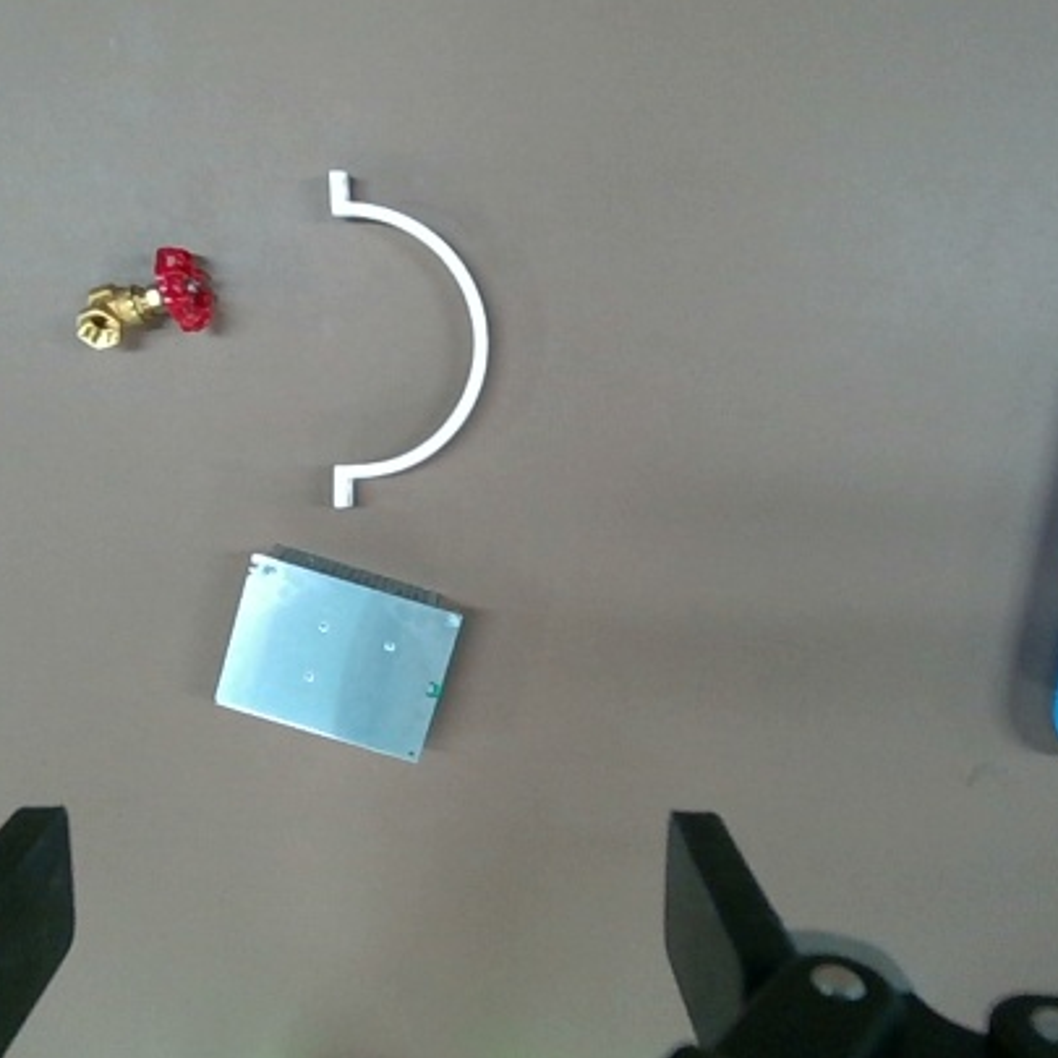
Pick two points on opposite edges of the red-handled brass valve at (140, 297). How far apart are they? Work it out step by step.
Actual size ≈ 7.4 cm
Edge pixels: (85, 308), (211, 283)
Size in pixels = sqrt((211 - 85)^2 + (308 - 283)^2) = 128 px
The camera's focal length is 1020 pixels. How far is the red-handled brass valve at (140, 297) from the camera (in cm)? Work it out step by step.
Depth = focal length * actual size / size in pixels = 1020 * 7.4 / 128 = 59.0 cm
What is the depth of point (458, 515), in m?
0.633
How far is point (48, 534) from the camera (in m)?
0.646
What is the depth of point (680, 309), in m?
0.608
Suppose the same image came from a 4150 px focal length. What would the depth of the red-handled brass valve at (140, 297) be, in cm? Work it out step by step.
Depth = focal length * actual size / size in pixels = 4150 * 7.4 / 128 = 239.9 cm
